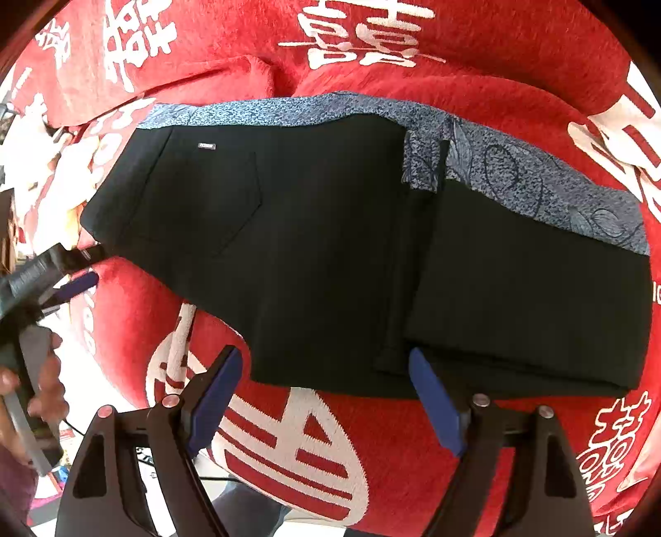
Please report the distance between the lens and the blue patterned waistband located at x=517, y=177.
Maybe 12.3 centimeters.

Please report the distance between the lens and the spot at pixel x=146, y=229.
Maybe 19.8 centimeters.

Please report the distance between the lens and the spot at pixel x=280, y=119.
Maybe 18.3 centimeters.

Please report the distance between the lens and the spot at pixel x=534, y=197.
Maybe 11.9 centimeters.

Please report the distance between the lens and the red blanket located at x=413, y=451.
Maybe 13.2 centimeters.

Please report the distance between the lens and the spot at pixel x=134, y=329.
Maybe 21.0 centimeters.

